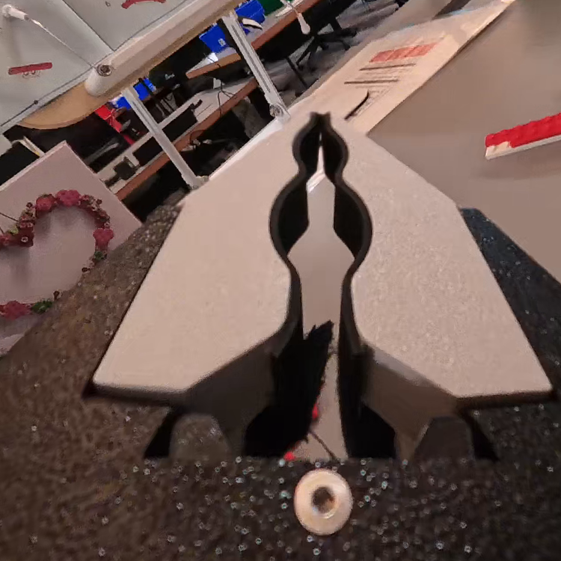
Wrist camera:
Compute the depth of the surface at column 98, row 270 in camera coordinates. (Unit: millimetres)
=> Roughly 86 millimetres
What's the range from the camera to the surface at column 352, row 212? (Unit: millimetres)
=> Roughly 99 millimetres
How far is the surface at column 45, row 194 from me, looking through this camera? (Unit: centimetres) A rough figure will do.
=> Roughly 40 centimetres
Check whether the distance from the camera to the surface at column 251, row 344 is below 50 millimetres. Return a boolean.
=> False
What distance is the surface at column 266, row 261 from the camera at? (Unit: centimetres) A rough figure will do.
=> Roughly 9 centimetres
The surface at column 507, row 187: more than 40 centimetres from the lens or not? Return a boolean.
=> False
